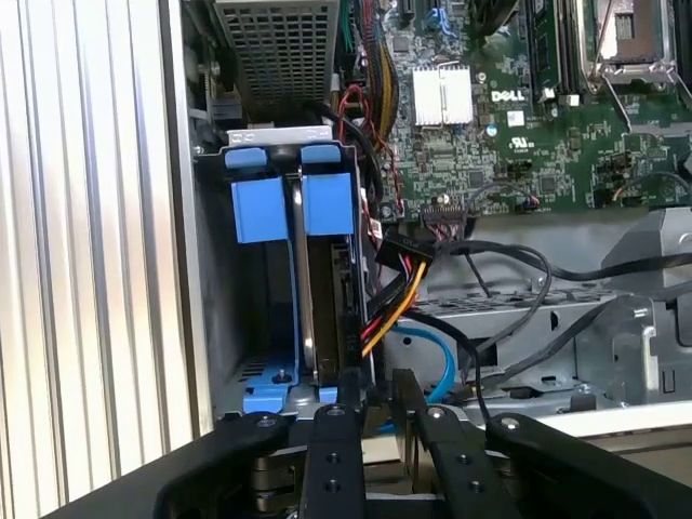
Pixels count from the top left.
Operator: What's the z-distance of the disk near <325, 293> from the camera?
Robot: 0.192 m
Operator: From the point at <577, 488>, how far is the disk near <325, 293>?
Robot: 0.124 m
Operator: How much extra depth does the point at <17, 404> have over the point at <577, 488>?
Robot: 0.241 m
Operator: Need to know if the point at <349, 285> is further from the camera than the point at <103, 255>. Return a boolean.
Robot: false
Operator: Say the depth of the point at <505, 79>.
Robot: 0.332 m
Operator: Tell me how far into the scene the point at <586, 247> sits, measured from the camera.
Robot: 0.352 m
